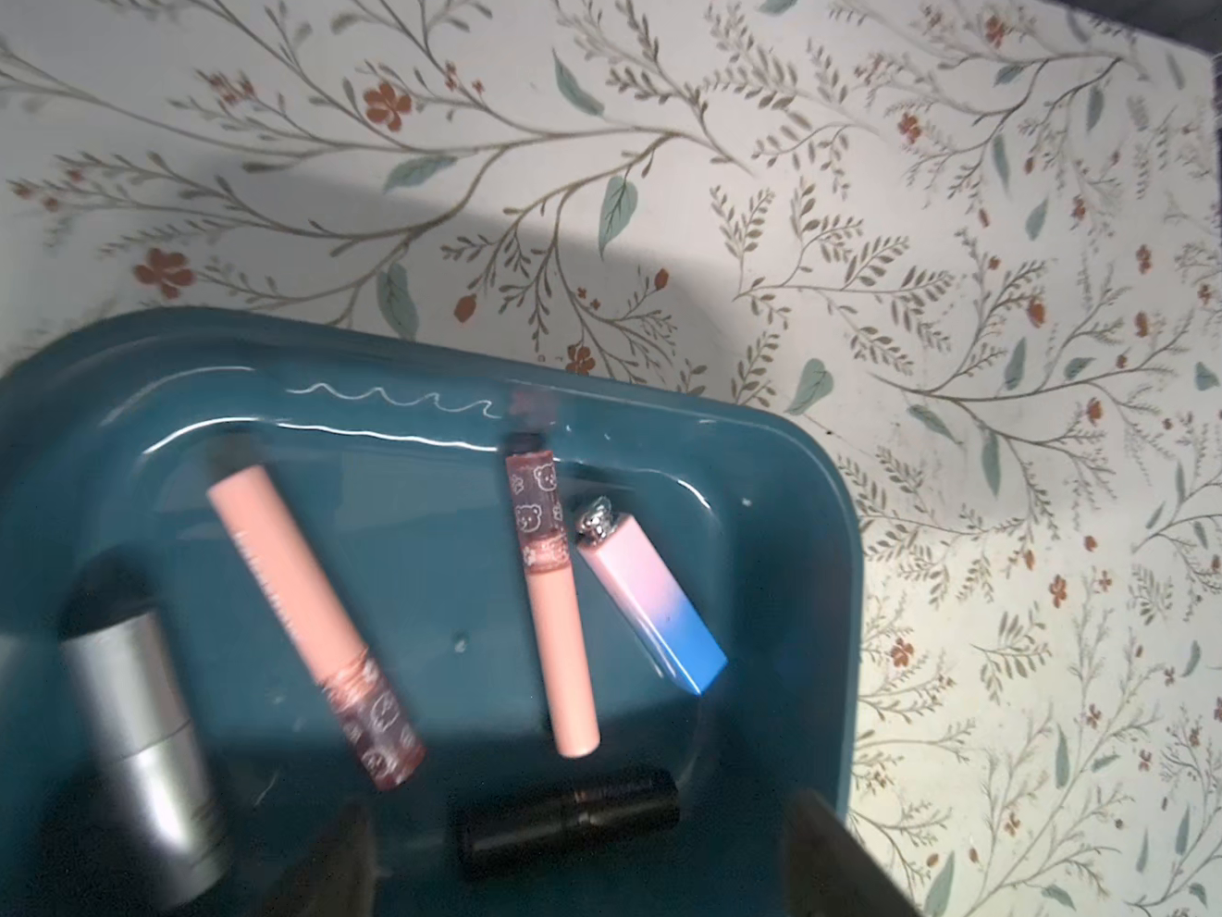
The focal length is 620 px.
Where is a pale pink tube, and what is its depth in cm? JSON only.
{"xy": [252, 509], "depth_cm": 17.8}
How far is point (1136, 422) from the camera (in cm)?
38.8
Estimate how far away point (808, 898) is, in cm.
8.4
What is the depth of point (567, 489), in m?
0.234
